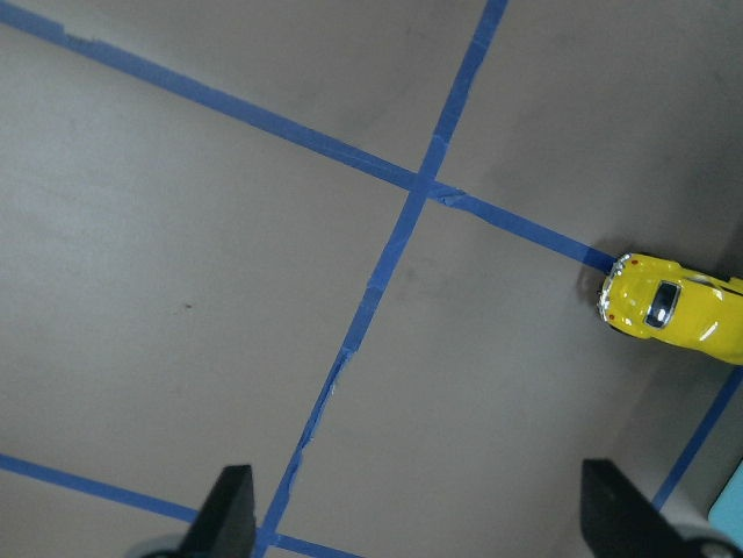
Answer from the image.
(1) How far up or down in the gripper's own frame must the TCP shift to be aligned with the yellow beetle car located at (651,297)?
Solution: Up 3.3 cm
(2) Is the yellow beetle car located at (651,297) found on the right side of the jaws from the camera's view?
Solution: Yes
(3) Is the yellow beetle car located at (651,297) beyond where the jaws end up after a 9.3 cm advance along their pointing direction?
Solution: Yes
